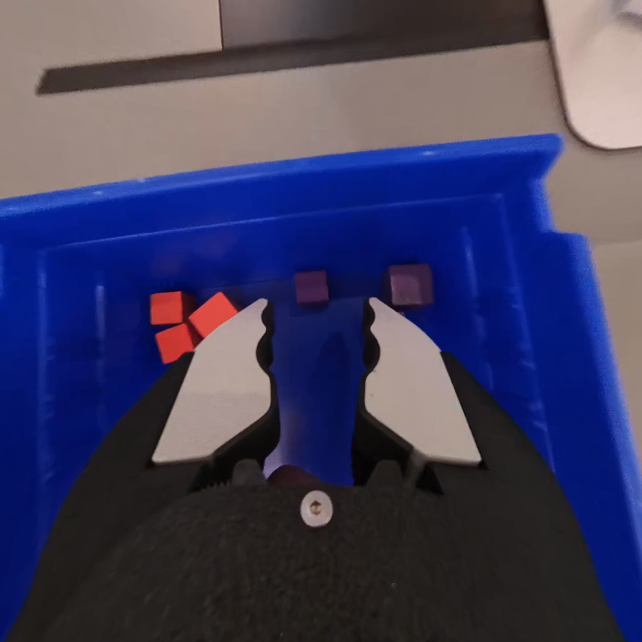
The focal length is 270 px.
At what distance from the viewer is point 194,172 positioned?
0.095 m

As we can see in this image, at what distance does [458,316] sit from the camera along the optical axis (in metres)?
0.151

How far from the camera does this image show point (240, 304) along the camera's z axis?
19.0cm

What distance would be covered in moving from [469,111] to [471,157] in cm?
15.9

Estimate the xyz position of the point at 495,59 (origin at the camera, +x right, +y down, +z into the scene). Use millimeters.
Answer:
(132, -198, 205)

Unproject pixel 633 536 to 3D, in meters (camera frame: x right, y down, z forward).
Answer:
(0.093, 0.064, 0.080)

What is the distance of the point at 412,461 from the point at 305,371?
0.127 metres

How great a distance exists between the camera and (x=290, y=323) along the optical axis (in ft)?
0.619

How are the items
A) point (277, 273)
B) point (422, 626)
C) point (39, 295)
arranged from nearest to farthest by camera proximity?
point (422, 626) → point (39, 295) → point (277, 273)

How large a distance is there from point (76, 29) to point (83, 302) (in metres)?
0.255

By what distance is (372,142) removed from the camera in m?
0.202

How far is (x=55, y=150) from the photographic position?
8.22 inches

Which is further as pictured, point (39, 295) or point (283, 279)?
point (283, 279)

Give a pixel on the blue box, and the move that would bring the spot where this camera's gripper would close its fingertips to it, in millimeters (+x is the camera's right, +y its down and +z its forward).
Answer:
(347, 174), offset (11, -43, -47)

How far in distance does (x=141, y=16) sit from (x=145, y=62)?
1.61 inches

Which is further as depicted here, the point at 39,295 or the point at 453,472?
the point at 39,295

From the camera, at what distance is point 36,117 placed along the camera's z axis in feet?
0.695

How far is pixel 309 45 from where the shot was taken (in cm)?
21.1
